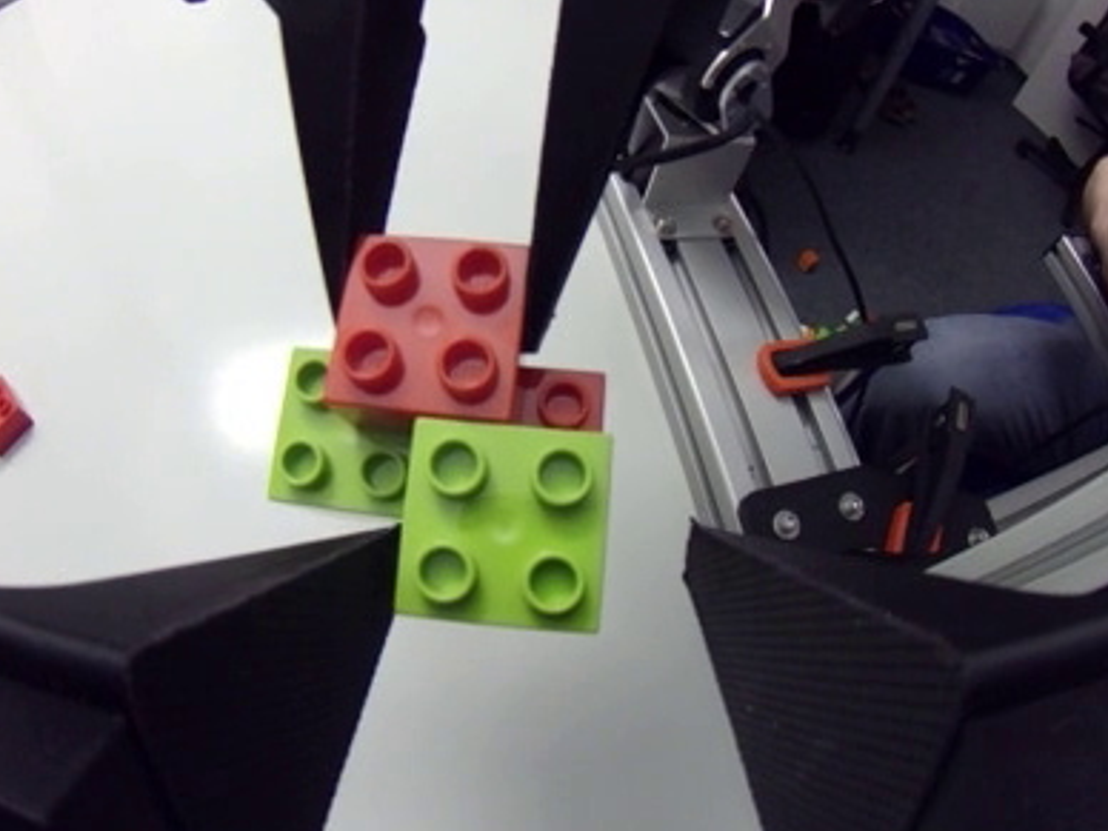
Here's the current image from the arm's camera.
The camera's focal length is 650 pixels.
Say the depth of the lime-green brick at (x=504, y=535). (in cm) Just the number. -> 9.6
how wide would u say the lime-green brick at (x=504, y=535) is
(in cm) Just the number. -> 3.1
